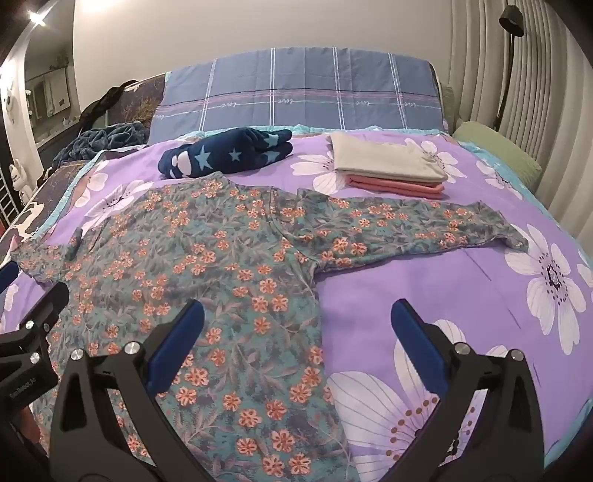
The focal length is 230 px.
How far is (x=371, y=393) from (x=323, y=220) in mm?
229

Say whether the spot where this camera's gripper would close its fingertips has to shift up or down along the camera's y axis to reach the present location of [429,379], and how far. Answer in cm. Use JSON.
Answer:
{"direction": "down", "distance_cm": 1.8}

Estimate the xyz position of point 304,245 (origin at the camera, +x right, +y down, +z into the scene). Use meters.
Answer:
(0.010, 0.012, 0.282)

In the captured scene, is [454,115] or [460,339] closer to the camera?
[460,339]

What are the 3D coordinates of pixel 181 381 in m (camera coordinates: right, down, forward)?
(-0.108, 0.136, 0.160)

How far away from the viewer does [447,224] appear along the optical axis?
29.3 centimetres

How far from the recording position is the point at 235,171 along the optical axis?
0.445 meters

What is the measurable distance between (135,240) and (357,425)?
393 mm

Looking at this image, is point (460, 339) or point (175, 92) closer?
point (460, 339)

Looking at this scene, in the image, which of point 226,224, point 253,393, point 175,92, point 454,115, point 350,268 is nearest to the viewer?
point 253,393

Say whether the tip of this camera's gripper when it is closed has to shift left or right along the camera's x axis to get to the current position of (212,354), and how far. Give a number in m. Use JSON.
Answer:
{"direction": "left", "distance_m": 0.082}

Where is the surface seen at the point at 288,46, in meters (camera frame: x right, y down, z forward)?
(-0.044, -0.983, 0.875)

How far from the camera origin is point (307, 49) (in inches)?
33.47

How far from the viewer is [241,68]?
86.0 cm

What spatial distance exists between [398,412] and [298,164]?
45.9 centimetres

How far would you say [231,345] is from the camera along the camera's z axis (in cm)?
19.5

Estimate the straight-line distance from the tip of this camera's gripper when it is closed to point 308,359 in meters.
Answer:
0.090

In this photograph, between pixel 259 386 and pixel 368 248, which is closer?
pixel 259 386

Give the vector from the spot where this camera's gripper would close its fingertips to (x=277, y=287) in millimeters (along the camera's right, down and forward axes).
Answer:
(-22, 20, 113)

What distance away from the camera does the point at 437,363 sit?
0.199ft

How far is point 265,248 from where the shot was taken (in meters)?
0.293

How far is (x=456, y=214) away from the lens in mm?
306

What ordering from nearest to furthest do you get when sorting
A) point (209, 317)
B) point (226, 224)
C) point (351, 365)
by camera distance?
1. point (351, 365)
2. point (209, 317)
3. point (226, 224)

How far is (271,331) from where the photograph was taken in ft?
0.684

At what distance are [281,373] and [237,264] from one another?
14.5 cm

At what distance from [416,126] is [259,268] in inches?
41.34
